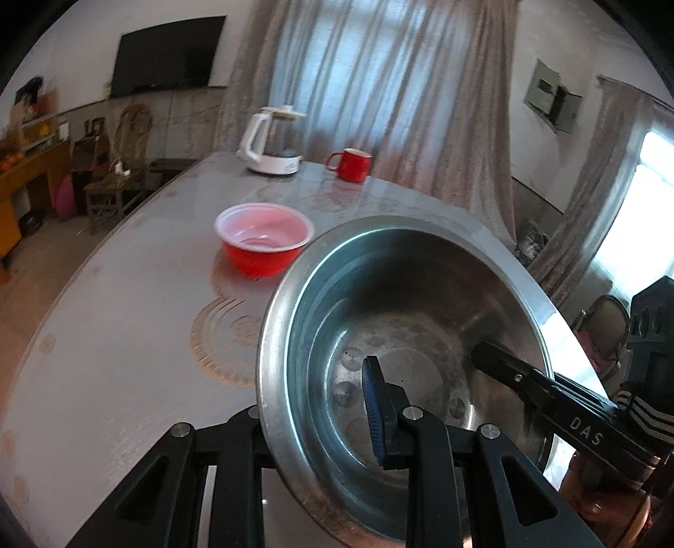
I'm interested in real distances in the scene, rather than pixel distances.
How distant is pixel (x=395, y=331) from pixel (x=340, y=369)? approx. 4.7 centimeters
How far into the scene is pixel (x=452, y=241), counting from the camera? approx. 15.0 centimeters
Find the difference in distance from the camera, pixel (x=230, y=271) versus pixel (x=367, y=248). approx. 15.2 centimeters
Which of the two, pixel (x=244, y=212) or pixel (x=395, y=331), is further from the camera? pixel (x=244, y=212)
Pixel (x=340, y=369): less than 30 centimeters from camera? yes
